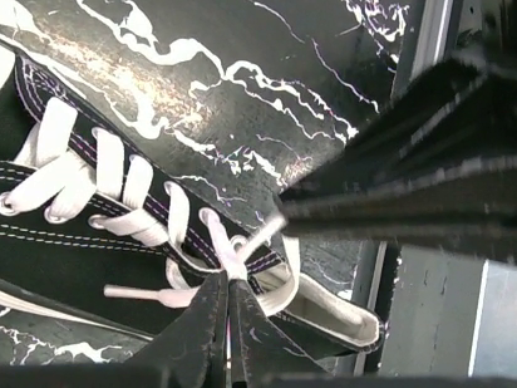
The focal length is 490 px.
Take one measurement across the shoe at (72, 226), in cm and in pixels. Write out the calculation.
True span ≈ 8.1 cm
Edge pixels: (28, 312), (122, 134)
Span in the image = √((122 - 28)² + (312 - 134)²) = 201 px
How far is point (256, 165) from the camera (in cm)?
29.2
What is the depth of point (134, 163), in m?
0.178
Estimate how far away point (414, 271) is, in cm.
38.1
